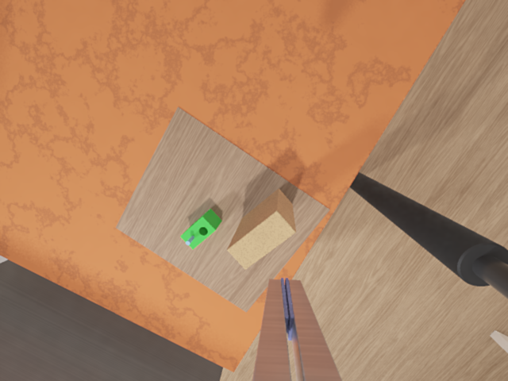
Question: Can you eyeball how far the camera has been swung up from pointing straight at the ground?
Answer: about 15 deg

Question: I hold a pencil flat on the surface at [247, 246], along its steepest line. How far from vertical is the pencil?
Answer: about 90 deg

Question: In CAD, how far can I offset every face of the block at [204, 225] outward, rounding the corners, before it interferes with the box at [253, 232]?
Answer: about 43 mm

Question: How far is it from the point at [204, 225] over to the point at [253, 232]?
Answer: about 139 mm

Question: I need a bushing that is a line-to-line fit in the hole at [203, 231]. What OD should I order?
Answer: about 18 mm

